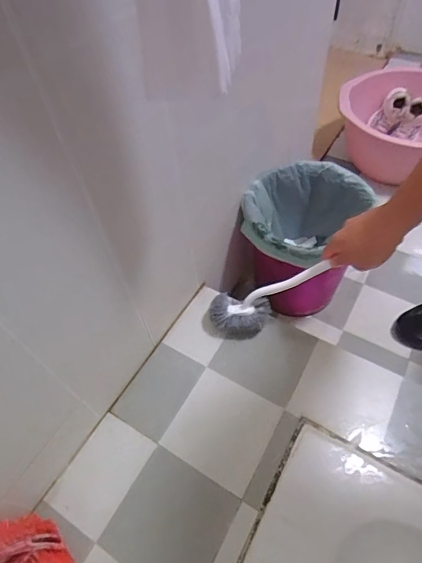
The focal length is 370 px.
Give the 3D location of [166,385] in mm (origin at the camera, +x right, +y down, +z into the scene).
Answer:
(-78, 184, 655)

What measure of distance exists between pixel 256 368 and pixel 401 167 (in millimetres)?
943

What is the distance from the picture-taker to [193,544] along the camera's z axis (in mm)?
512

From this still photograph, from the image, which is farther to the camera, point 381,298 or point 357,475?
point 381,298

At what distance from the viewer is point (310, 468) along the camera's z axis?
56.1cm

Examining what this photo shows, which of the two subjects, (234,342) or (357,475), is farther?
(234,342)

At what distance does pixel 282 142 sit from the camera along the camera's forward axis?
0.954 meters

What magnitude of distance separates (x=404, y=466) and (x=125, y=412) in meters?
0.444

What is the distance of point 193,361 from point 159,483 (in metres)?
0.204

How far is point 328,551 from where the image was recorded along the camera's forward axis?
1.635 feet

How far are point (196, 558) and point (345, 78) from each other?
195.5 centimetres

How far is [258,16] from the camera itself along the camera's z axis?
1.775 ft

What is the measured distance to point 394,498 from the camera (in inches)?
20.87

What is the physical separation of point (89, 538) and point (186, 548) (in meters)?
0.138

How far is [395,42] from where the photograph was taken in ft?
5.352

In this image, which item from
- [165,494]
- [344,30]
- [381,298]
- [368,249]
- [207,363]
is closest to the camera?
[368,249]

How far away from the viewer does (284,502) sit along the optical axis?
53.4 centimetres

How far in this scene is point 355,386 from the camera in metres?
0.628

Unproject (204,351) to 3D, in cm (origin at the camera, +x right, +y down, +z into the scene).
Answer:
(-1.2, 13.0, 68.6)

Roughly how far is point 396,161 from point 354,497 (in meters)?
1.066

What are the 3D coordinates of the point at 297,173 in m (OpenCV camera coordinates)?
(0.189, -0.237, 0.813)

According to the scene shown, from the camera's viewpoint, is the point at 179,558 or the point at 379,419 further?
the point at 379,419

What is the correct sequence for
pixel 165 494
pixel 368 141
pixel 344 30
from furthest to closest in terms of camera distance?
1. pixel 344 30
2. pixel 368 141
3. pixel 165 494
